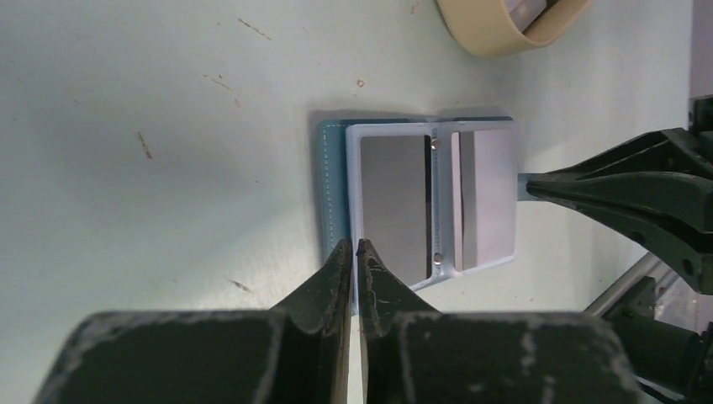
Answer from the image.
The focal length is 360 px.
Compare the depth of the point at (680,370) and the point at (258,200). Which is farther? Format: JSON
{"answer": "point at (680,370)"}
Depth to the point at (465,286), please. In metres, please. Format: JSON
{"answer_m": 0.25}
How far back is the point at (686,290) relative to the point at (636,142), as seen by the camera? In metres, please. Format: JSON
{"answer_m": 0.32}
